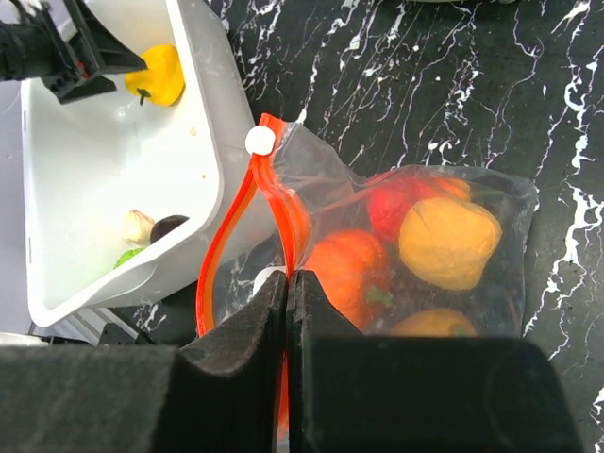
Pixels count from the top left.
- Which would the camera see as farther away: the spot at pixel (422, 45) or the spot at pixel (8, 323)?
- the spot at pixel (8, 323)
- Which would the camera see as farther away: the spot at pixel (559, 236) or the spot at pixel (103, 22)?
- the spot at pixel (103, 22)
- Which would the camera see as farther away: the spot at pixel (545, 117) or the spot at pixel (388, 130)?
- the spot at pixel (388, 130)
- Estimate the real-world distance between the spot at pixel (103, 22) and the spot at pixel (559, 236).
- 62.5 cm
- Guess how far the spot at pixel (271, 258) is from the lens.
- 48.8 cm
